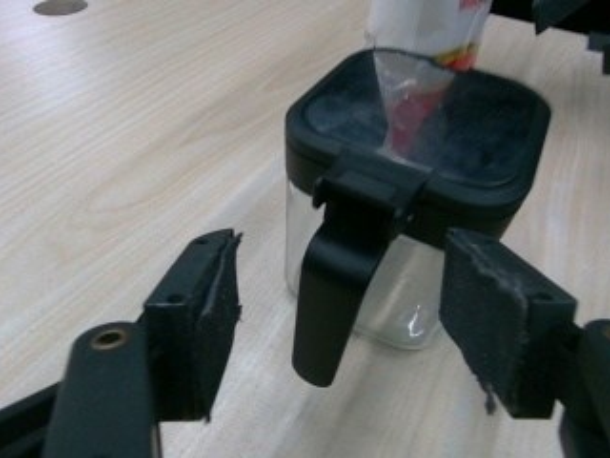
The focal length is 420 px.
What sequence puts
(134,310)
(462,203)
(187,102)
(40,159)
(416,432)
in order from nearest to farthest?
(462,203)
(416,432)
(134,310)
(40,159)
(187,102)

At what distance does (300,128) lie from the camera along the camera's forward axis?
12.6 centimetres

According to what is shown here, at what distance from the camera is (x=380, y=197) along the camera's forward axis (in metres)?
0.105

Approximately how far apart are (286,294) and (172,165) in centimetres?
11.2

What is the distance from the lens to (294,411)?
152 mm

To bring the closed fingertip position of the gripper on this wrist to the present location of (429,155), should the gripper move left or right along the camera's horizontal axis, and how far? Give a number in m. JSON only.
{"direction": "right", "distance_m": 0.025}

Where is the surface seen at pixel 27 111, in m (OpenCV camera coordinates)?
(-0.183, -0.077, 0.273)

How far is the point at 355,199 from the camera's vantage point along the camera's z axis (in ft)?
0.354

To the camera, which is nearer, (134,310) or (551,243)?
(134,310)

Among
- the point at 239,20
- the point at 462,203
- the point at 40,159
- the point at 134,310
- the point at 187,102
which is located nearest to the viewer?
the point at 462,203

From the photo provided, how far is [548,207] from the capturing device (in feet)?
0.767

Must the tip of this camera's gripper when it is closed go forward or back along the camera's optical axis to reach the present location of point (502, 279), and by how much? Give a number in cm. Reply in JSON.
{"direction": "back", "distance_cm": 3.9}

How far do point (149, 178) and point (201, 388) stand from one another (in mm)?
184

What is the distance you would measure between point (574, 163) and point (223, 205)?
0.733 feet

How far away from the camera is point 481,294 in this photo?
8.1 cm

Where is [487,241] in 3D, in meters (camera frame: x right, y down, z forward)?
(0.039, 0.003, 0.089)

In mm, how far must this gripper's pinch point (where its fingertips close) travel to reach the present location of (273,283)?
82

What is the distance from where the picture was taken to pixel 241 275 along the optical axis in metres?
0.192

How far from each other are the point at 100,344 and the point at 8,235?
0.574 feet

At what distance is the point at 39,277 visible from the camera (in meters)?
0.185

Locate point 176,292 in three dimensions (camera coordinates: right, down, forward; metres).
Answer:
(-0.022, 0.011, 0.072)

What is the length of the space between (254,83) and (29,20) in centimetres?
23.2

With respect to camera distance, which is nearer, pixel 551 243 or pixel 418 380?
pixel 418 380

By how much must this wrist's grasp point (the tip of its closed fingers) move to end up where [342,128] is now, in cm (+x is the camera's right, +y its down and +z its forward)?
(0.1, -3.8, 1.3)

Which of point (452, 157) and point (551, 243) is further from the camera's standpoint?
point (551, 243)

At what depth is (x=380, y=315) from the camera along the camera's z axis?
0.160 m
